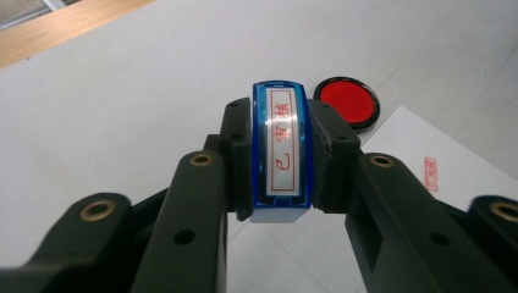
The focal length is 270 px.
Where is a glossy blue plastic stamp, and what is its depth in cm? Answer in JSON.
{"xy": [281, 131], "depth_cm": 10.1}
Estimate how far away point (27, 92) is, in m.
0.263
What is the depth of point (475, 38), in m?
0.360
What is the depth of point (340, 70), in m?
0.310
